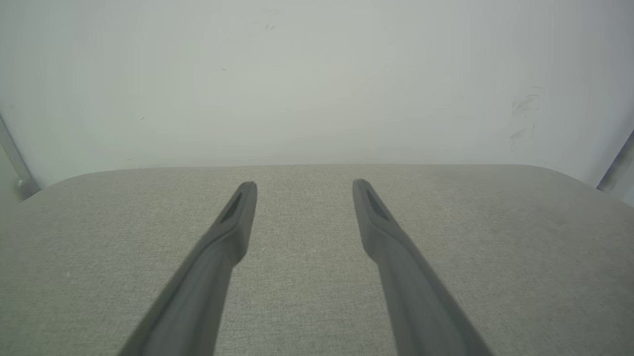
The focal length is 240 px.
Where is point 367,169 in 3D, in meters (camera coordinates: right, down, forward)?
(0.104, 0.002, 0.487)

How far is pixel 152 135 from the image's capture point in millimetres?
615

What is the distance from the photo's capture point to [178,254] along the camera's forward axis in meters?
0.260

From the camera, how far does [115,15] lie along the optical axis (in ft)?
1.613

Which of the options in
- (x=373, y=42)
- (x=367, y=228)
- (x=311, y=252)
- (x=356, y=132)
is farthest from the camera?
(x=356, y=132)

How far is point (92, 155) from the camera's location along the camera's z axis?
2.043 ft

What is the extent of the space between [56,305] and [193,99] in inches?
19.27

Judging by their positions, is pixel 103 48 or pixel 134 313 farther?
pixel 103 48

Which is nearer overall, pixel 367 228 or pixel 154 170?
pixel 367 228

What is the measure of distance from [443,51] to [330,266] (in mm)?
614

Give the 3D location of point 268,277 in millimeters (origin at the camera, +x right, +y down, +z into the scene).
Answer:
(-48, 109, 242)

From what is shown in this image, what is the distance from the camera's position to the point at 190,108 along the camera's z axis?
59.6 cm

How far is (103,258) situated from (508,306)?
41.7 cm

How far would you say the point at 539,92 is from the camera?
2.267ft

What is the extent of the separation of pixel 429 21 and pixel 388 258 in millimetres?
677

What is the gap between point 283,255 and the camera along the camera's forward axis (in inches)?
10.49

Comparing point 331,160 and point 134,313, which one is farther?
point 331,160

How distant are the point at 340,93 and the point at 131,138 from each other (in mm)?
550

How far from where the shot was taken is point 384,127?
2.229 ft

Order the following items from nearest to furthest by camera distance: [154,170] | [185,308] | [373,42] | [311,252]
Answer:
[185,308] < [311,252] < [154,170] < [373,42]

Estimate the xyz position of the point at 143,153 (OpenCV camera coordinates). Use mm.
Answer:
(-459, -42, 635)

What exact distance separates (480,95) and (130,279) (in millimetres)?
845

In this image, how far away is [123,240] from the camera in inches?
10.81
